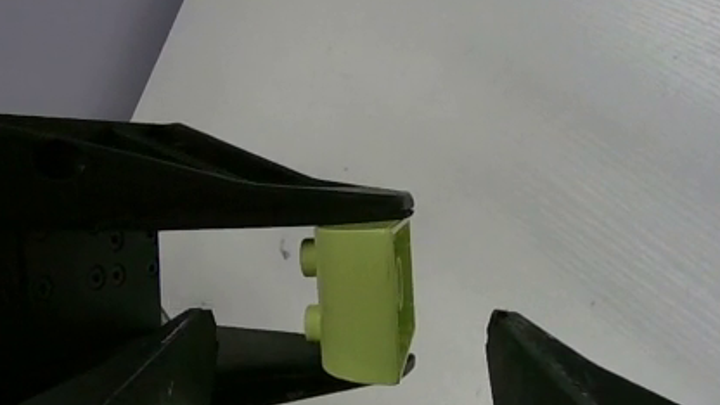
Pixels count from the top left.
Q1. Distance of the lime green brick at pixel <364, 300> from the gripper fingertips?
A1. The fingertips are 0.9 cm from the lime green brick at pixel <364, 300>.

